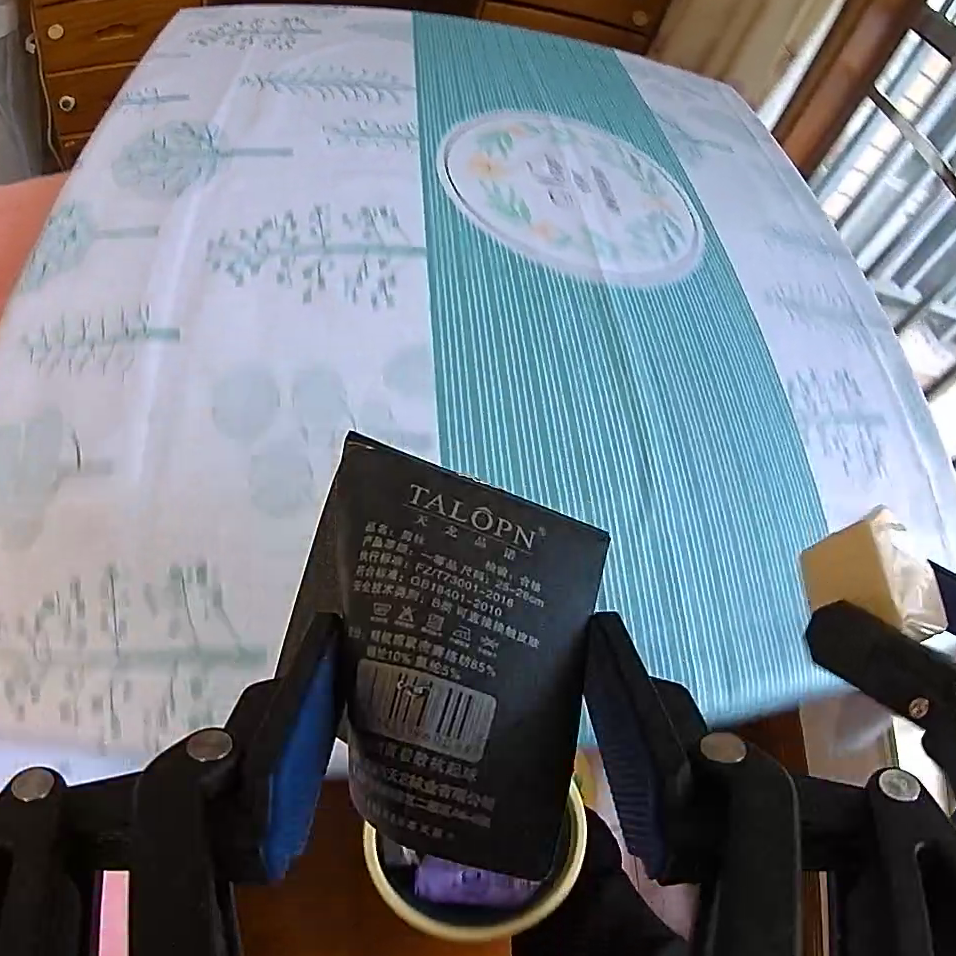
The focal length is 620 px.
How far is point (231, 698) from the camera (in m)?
0.214
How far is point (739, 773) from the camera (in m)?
0.068
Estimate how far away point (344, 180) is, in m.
0.355
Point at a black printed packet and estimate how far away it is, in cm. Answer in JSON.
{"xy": [455, 650], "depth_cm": 10.5}
